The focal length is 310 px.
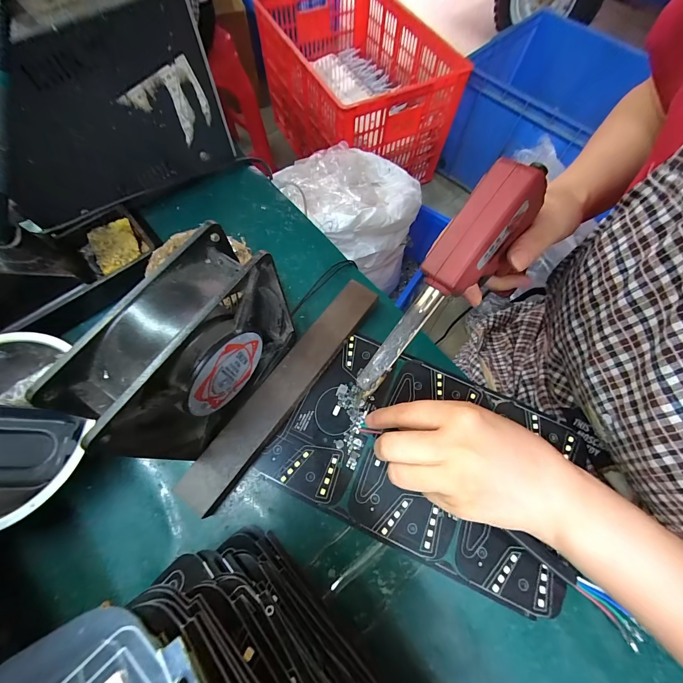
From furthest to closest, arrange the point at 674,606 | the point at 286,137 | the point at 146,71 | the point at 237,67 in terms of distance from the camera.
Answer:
the point at 286,137, the point at 237,67, the point at 146,71, the point at 674,606

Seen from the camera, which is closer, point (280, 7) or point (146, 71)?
point (146, 71)

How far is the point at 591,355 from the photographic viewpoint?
211 millimetres

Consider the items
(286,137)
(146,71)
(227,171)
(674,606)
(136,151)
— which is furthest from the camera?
(286,137)

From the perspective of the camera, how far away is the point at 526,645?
20.2 centimetres

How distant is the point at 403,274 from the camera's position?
3.719 feet

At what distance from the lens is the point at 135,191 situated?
11.47 inches

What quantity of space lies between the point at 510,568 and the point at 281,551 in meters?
0.155

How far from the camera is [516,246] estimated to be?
8.18 inches

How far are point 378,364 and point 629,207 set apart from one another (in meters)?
0.189

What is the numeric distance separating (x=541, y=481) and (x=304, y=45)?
174.5 cm

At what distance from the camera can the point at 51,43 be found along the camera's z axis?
194mm

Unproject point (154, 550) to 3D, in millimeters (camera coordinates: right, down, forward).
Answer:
(-128, 142, 214)

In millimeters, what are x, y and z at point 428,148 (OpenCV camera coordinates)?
(330, -737, 1199)

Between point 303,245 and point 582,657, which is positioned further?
point 303,245

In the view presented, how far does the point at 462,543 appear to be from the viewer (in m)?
0.219

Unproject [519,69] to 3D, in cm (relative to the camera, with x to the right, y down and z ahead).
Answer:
(68.9, -105.5, 121.9)

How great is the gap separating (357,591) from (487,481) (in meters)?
0.118

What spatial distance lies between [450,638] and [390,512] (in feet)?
0.261

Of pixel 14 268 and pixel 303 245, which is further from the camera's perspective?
pixel 303 245

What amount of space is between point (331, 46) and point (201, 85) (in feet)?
5.003

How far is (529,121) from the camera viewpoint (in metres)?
1.024

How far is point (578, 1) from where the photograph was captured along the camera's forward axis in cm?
154.5
